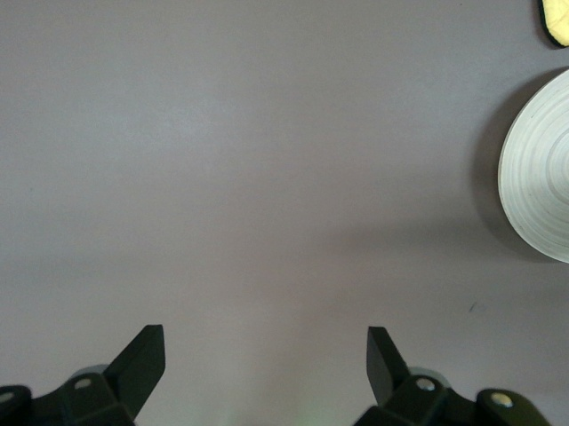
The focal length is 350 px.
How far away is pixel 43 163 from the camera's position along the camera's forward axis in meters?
0.55

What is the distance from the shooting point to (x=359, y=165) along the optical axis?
535mm

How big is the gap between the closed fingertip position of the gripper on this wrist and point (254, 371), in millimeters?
501

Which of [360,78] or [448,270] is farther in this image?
[448,270]

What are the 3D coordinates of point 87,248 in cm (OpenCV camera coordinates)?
(-33.6, 5.4, 57.6)

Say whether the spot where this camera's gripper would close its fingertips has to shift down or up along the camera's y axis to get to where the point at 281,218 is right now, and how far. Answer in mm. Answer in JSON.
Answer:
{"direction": "up", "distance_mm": 59}

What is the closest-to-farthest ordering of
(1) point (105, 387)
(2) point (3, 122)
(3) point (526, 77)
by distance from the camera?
(1) point (105, 387) → (3) point (526, 77) → (2) point (3, 122)

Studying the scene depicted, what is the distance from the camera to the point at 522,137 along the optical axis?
48.7cm

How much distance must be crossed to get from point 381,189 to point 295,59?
23.6 cm

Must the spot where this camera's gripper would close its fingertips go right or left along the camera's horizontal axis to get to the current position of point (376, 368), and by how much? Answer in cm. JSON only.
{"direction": "right", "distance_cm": 4.6}

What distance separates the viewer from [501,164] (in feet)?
1.62

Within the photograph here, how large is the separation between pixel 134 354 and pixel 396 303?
0.52m

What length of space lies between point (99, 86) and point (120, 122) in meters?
0.06

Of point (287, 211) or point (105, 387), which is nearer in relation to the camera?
point (105, 387)

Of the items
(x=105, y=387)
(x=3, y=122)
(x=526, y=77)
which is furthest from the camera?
(x=3, y=122)

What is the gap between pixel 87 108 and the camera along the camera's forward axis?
1.736 ft

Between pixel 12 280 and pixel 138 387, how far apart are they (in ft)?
2.07

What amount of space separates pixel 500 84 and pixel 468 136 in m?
0.09

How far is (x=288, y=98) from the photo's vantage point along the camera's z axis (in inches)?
20.38

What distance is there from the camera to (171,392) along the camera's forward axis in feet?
2.06

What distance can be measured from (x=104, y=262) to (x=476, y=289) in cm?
62.7

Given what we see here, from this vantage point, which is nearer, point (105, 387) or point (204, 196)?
point (105, 387)

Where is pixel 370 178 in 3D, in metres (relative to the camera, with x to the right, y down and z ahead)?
(0.130, -0.060, 0.539)

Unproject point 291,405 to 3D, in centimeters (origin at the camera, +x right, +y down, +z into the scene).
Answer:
(0.7, 34.5, 62.6)

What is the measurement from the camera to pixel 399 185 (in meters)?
0.54

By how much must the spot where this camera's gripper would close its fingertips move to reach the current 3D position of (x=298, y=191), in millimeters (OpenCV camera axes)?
(28, -103, 381)

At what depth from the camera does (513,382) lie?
23.80 inches
